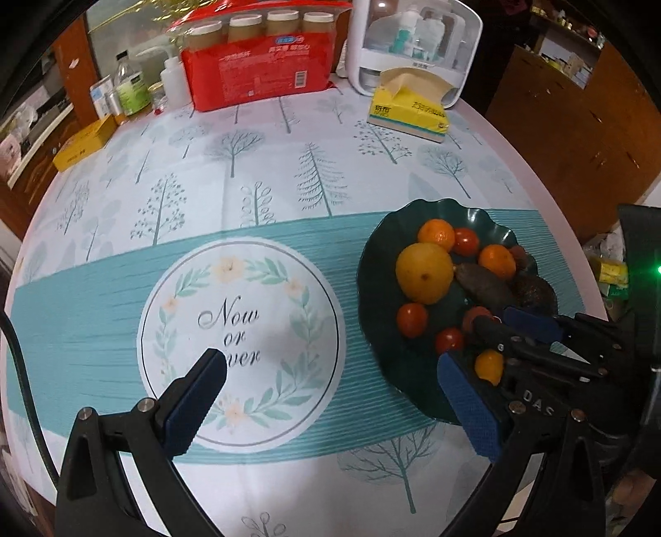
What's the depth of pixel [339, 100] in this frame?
40.8cm
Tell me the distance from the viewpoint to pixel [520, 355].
10.3cm
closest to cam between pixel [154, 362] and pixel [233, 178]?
pixel [154, 362]
